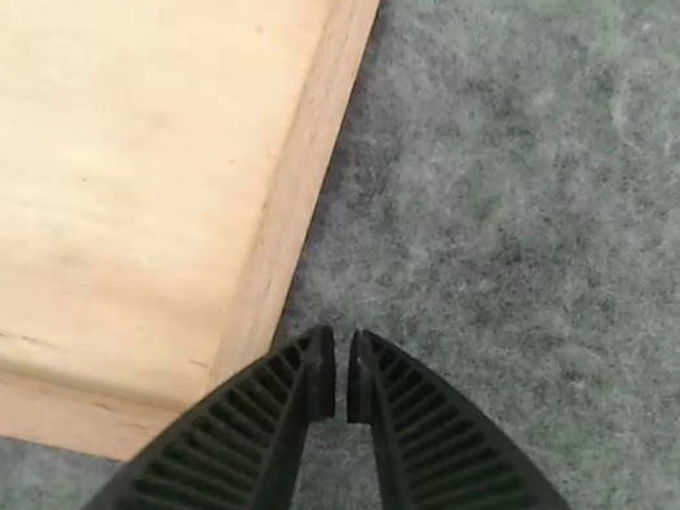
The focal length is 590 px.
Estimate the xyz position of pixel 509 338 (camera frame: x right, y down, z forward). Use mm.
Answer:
(43, 21, 147)

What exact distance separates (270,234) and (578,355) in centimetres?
8.5

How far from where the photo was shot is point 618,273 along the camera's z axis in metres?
0.155

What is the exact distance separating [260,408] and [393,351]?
0.096ft

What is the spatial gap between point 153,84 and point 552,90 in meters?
0.101

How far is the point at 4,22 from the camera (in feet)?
0.413

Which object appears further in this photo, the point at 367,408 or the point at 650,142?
the point at 650,142

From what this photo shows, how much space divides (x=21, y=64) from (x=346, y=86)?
0.224 ft

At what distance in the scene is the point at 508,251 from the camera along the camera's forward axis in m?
0.149

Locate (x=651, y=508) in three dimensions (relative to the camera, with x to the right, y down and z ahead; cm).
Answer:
(8.2, 6.7, 15.1)

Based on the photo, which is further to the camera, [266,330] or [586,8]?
[586,8]

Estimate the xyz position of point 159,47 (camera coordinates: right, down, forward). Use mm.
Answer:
(-39, -46, 133)

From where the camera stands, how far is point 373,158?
0.474ft

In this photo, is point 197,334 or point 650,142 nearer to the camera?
point 197,334

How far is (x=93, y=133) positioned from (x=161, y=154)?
0.014m

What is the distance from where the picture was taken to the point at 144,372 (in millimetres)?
128

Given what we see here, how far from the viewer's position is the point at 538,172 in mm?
152

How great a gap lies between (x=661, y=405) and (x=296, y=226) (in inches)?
4.28

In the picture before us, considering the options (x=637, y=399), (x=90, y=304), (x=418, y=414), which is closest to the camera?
(x=418, y=414)

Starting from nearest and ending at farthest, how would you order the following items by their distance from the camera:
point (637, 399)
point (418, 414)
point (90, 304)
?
point (418, 414)
point (90, 304)
point (637, 399)

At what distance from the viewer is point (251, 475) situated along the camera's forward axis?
88 millimetres

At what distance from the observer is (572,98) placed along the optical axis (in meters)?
0.156

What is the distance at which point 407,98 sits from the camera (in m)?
0.147
